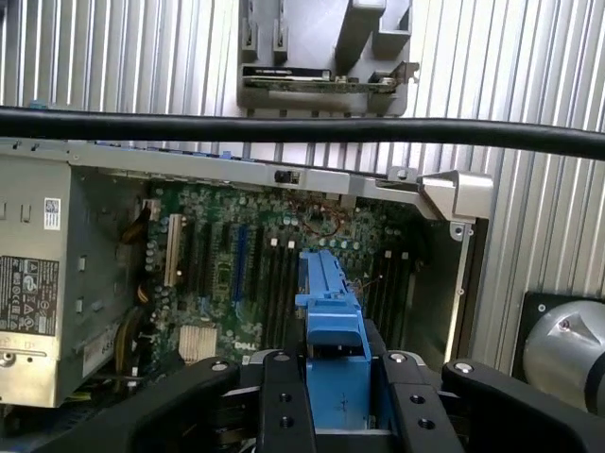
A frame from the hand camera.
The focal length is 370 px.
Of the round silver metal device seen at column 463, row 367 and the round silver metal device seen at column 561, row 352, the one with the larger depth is the round silver metal device seen at column 561, row 352.
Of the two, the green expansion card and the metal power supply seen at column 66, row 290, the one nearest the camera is the metal power supply.
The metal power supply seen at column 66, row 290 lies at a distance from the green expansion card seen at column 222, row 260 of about 7 in.
